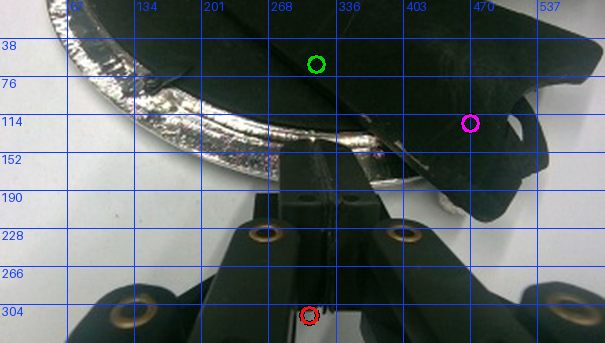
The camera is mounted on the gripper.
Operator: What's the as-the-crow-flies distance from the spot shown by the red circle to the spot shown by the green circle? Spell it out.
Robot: Three inches.
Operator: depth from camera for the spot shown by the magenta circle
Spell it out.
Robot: Four inches.
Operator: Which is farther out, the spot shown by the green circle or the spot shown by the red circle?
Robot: The spot shown by the green circle.
